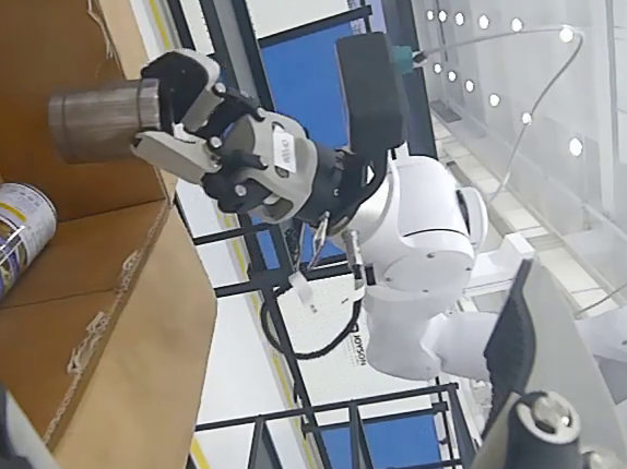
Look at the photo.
The distance between the lens and the cylinder at (94,125) is 33.0 centimetres.
A ruler laid along the cylinder at (94,125) would read about 7.3 centimetres.
Measured across, the cylinder at (94,125) comes to 4.6 centimetres.
